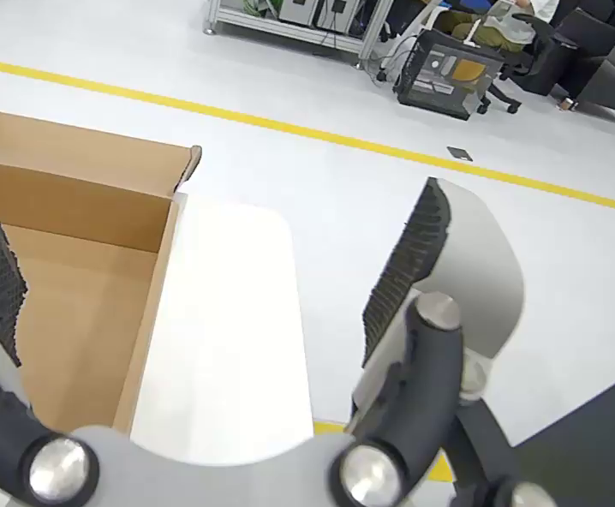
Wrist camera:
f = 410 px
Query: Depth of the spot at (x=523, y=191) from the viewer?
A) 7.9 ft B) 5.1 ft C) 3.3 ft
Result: A
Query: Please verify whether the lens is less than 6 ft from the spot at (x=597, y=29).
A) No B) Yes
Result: A
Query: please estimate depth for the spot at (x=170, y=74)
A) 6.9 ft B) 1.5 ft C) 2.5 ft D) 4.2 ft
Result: A
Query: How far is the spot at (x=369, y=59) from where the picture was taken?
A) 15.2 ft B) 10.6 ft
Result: B
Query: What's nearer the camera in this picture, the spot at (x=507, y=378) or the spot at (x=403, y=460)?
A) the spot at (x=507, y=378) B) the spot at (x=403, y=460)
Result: B
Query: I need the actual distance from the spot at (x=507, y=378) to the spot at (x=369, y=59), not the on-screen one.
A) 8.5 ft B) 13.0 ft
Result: A
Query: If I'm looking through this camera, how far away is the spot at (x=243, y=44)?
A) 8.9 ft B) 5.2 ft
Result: A
